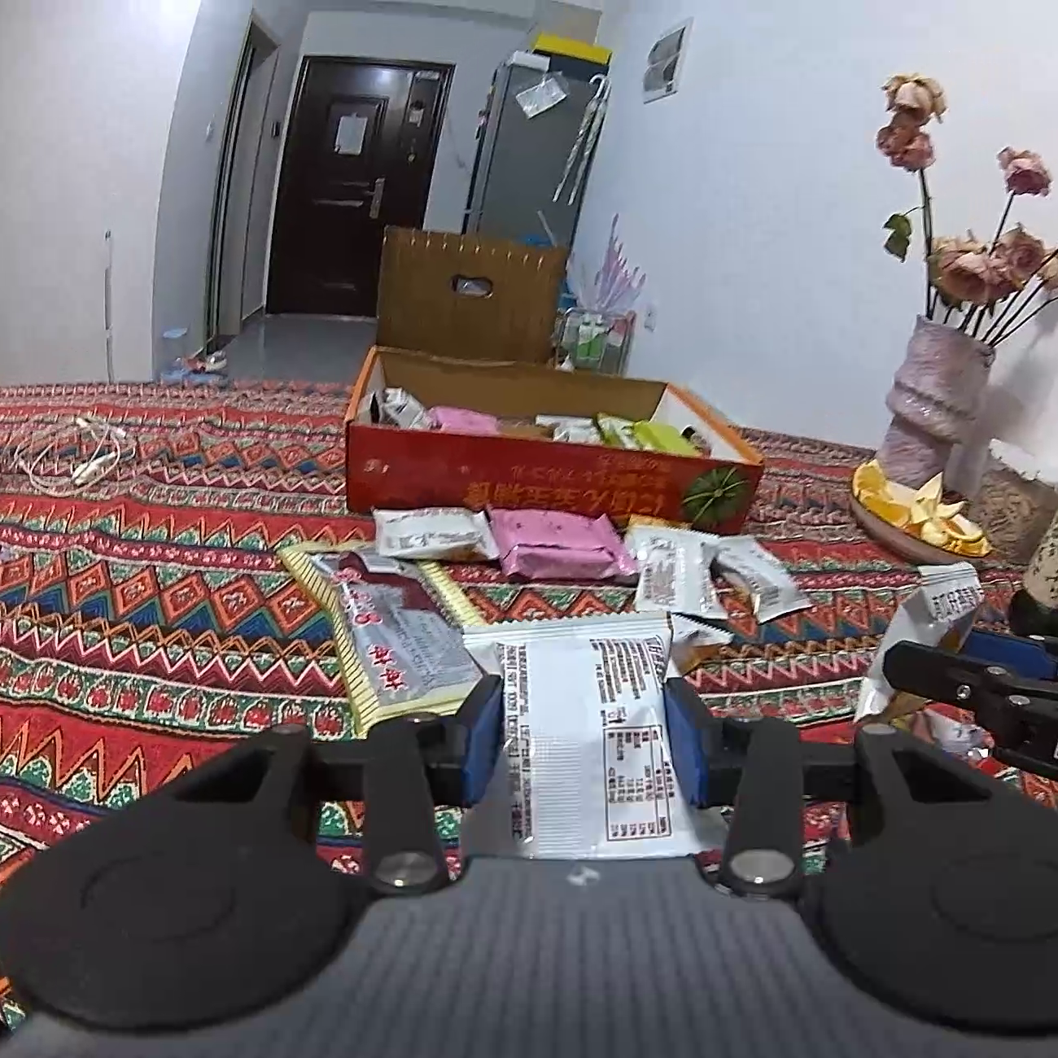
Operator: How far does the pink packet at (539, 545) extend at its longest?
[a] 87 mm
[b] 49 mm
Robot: a
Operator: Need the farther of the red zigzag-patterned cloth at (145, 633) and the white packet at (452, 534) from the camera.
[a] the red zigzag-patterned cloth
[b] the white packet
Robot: b
